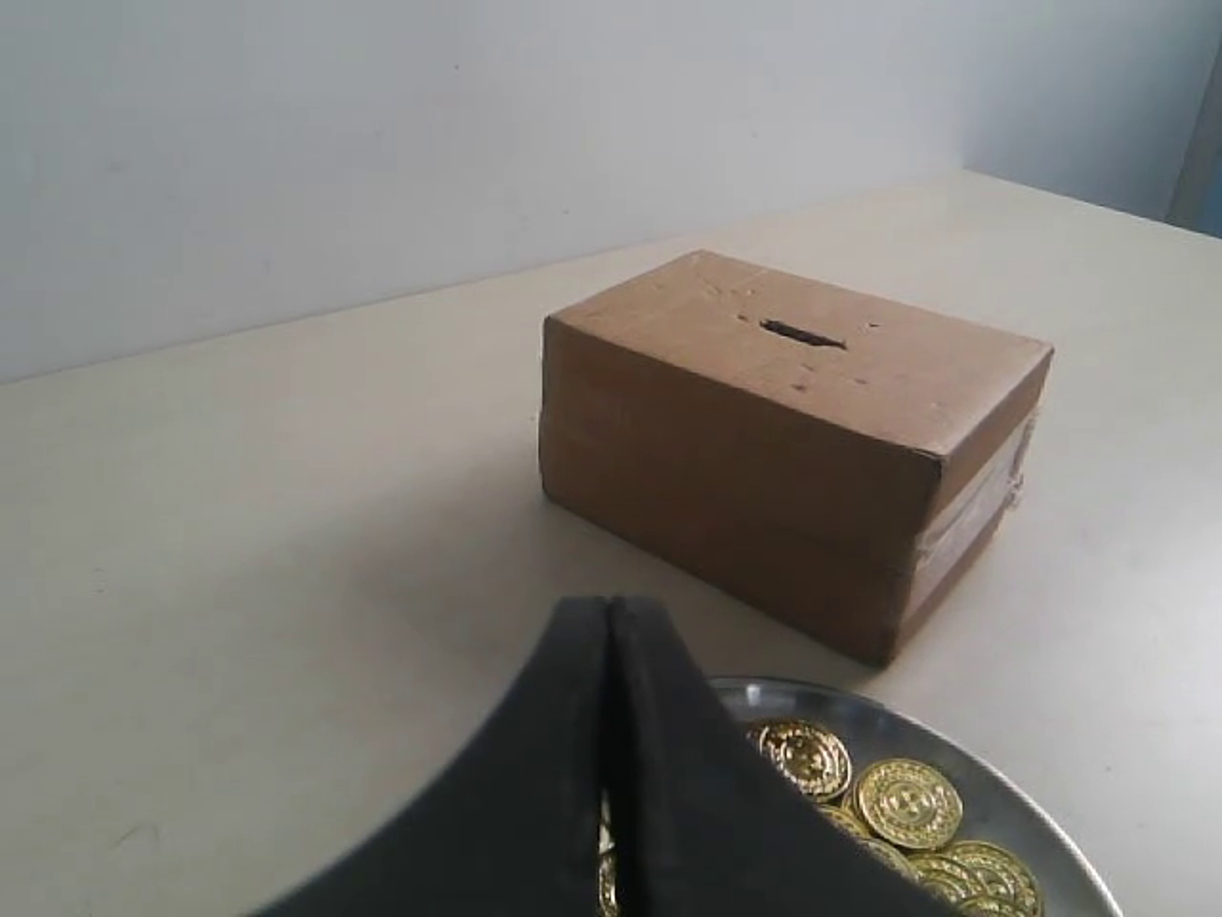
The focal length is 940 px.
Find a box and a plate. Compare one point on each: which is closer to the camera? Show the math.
Box: at (804, 440), depth ≈ 37.2 cm
Plate: at (1003, 816), depth ≈ 32.5 cm
Comparison: 32.5 < 37.2
Closer: plate
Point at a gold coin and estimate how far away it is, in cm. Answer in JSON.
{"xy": [905, 801], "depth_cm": 33.2}
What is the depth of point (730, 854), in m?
0.066
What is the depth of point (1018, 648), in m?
0.406
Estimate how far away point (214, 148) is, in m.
0.602
